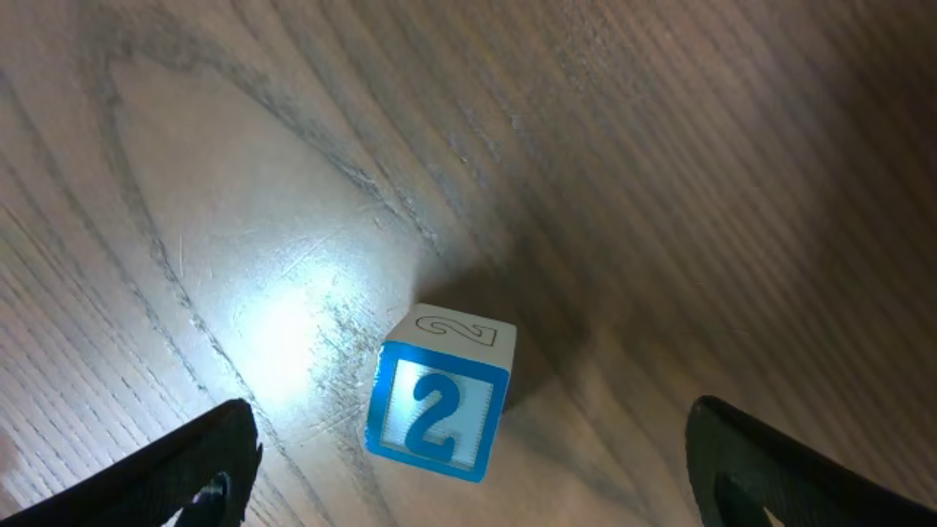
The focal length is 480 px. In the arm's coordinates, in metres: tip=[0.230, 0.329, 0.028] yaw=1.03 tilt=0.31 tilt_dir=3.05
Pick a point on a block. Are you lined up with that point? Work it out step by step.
Block: at (447, 350)
Where the gripper would land: (469, 414)
Error right in the image ≈ -0.005 m
Error up in the image ≈ 0.014 m
Image right, in the arm's axes = (cos(yaw), sin(yaw)) = (cos(1.03), sin(1.03)) = (0.515, 0.857)
Image up, in the arm's axes = (-sin(yaw), cos(yaw)) = (-0.857, 0.515)
Move = error right × image right + error up × image up = -0.005 × (0.515, 0.857) + 0.014 × (-0.857, 0.515) = (-0.015, 0.003) m
New position = tip + move = (0.230, 0.329) + (-0.015, 0.003) = (0.215, 0.332) m
Distance to move = √((-0.015)² + 0.003²) = 0.015 m
Lined up (within 0.02 m)? 0.015 < 0.02, so yes
